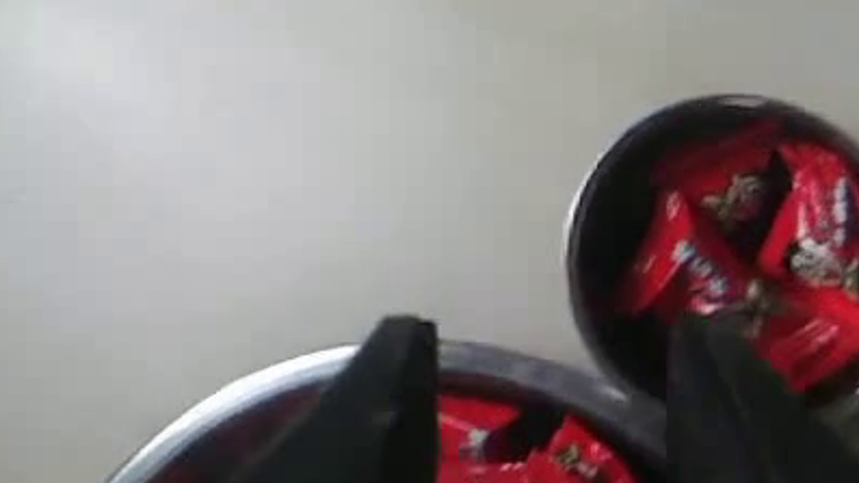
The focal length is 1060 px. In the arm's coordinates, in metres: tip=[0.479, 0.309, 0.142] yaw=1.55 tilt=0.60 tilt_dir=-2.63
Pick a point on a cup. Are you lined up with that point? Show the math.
Cup: at (585, 217)
Spot straight below the gripper: (750, 327)
Gap right in the picture ≈ -0.022 m
Gap up in the picture ≈ 0.025 m
Picture right, in the arm's axes = (cos(yaw), sin(yaw)) = (cos(1.55), sin(1.55)) = (0.021, 1.000)
Picture up, in the arm's axes = (-sin(yaw), cos(yaw)) = (-1.000, 0.021)
Move = gap right × picture right + gap up × picture up = -0.022 × (0.021, 1.000) + 0.025 × (-1.000, 0.021) = (-0.025, -0.021) m
New position = tip + move = (0.479, 0.309) + (-0.025, -0.021) = (0.454, 0.288) m
Distance to move = √((-0.025)² + (-0.021)²) = 0.033 m
Lined up (within 0.02 m)? 0.033 ≥ 0.02, so no
